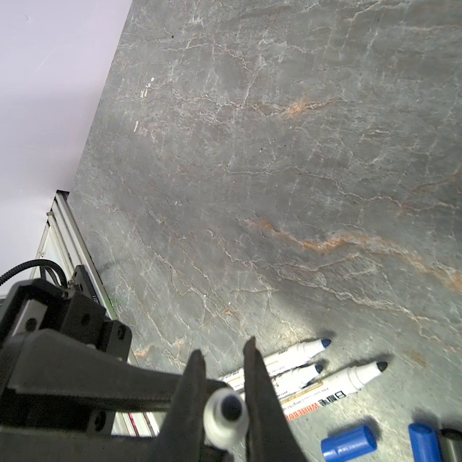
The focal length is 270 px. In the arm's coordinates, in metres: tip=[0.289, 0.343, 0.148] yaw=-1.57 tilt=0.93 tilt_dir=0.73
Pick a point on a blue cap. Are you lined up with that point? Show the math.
Blue cap: pixel (352, 444)
Spot straight below the gripper: (346, 311)
Gap right in the image ≈ 0.001 m
Gap up in the image ≈ -0.075 m
Image right, in the arm's axes = (cos(yaw), sin(yaw)) = (cos(-1.57), sin(-1.57)) = (0.001, -1.000)
Image up, in the arm's axes = (-sin(yaw), cos(yaw)) = (1.000, 0.001)
Move = gap right × image right + gap up × image up = 0.001 × (0.001, -1.000) + (-0.075) × (1.000, 0.001) = (-0.075, -0.001) m
Target = tip + move = (0.289, 0.343) + (-0.075, -0.001) = (0.214, 0.342) m
Distance to move = √((-0.075)² + (-0.001)²) = 0.075 m
Lined up (within 0.02 m)? 0.075 ≥ 0.02, so no
